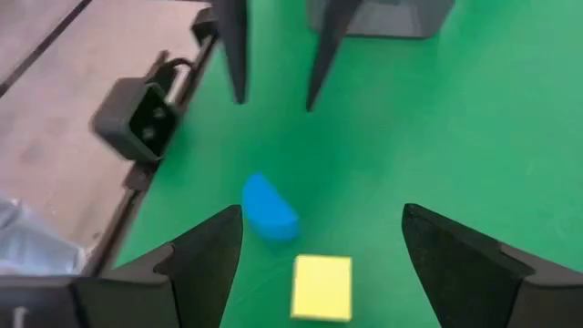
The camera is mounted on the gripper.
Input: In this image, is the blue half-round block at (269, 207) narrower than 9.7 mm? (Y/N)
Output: N
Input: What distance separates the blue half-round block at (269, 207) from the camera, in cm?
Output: 16.9 cm
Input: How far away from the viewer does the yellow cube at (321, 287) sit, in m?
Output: 0.161 m
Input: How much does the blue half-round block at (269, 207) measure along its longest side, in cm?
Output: 4.5 cm
